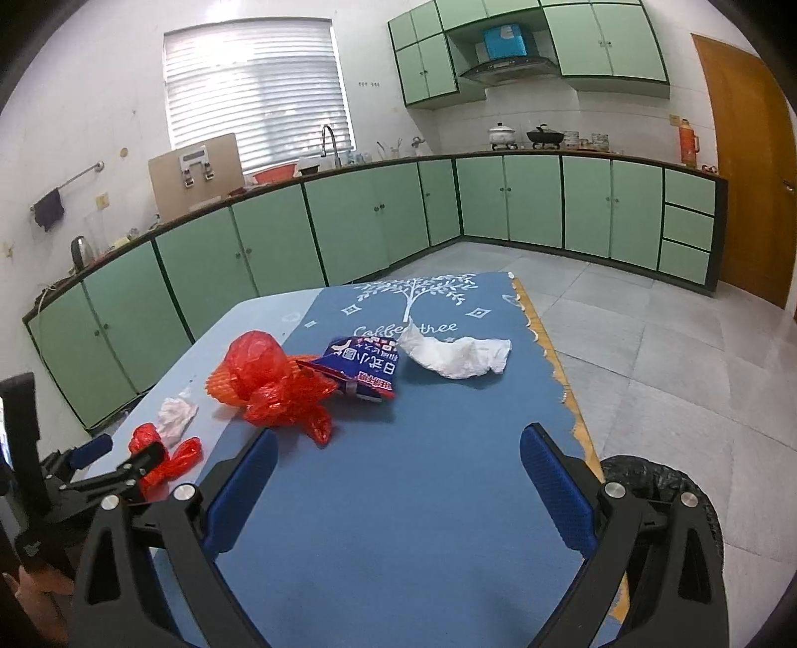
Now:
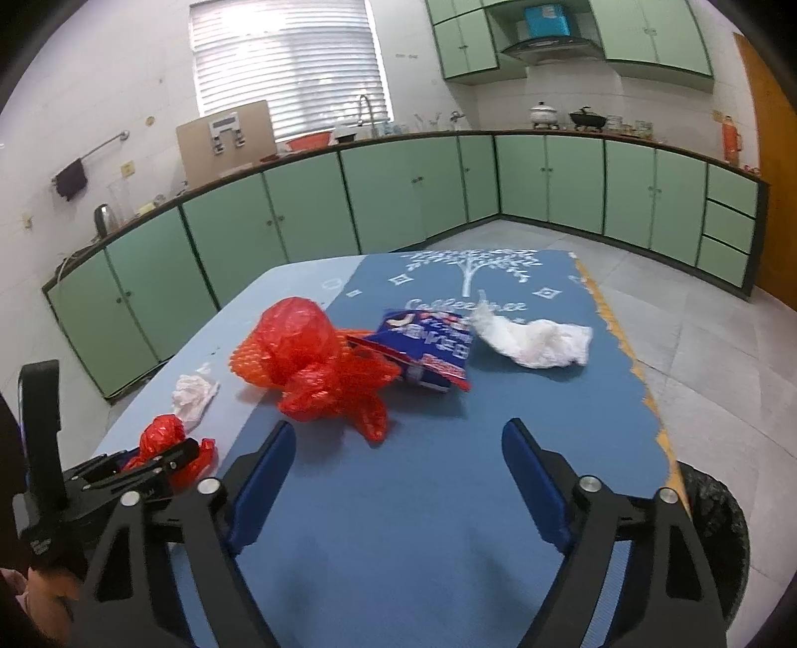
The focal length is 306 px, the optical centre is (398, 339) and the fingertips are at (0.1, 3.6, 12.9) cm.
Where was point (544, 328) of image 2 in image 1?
[465, 344]
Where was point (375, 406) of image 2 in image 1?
[321, 415]
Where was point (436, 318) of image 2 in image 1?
[368, 342]
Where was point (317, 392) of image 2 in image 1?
[273, 404]
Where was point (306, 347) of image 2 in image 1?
[264, 369]
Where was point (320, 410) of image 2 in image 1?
[276, 418]
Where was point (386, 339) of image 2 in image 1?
[327, 361]
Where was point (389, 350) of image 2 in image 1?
[329, 370]
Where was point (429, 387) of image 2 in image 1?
[364, 398]
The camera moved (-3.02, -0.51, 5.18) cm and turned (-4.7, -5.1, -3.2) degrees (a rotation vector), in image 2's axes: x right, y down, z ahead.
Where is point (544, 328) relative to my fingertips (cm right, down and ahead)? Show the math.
In image 1: (465, 344)
Lens distortion: too large to triangulate
Estimated depth ≈ 23.4 cm
Right of the camera ≈ 12.1 cm
Down from the camera ≈ -0.9 cm
Offset = (right, down, depth) - fingertips = (12.1, -0.9, 23.4) - (0.1, 3.6, 12.9) = (12.0, -4.5, 10.5) cm
Between the fingers? no
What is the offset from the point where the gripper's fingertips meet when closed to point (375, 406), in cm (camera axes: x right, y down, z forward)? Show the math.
In image 1: (321, 415)
Lens distortion: too large to triangulate
Estimated depth ≈ 20.6 cm
Right of the camera = (x - centre x) × depth / focal length = (375 - 398) × 20.6 / 306 = -1.5 cm
Down from the camera = (y - centre y) × depth / focal length = (406 - 339) × 20.6 / 306 = 4.5 cm
Offset = (right, down, depth) - fingertips = (-1.5, 4.5, 20.6) - (0.1, 3.6, 12.9) = (-1.6, 0.9, 7.7) cm
Between the fingers? no
